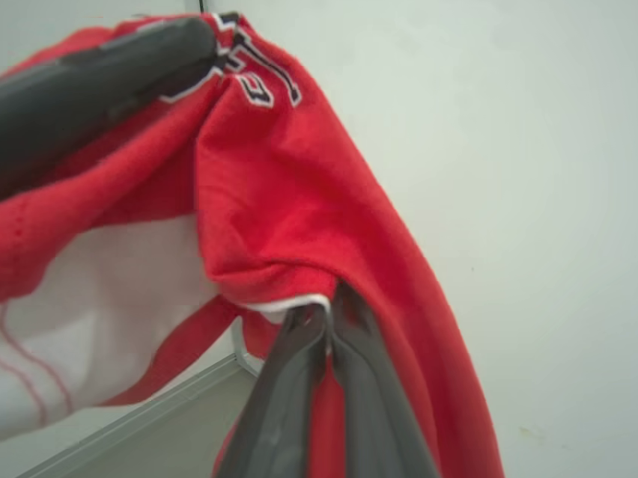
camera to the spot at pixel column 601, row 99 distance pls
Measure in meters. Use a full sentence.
The spot at pixel column 601, row 99 appears at a camera distance of 0.32 m.
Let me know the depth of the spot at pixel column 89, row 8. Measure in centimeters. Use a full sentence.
The spot at pixel column 89, row 8 appears at a camera distance of 55 cm.
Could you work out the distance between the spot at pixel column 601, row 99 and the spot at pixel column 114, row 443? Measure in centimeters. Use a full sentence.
The Euclidean distance from the spot at pixel column 601, row 99 to the spot at pixel column 114, row 443 measures 89 cm.
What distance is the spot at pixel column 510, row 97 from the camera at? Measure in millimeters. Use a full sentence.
The distance from the camera to the spot at pixel column 510, row 97 is 377 mm.
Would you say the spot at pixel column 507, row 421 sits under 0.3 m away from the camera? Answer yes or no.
no
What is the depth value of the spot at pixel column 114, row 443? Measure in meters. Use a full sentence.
From the lens, the spot at pixel column 114, row 443 is about 0.67 m away.
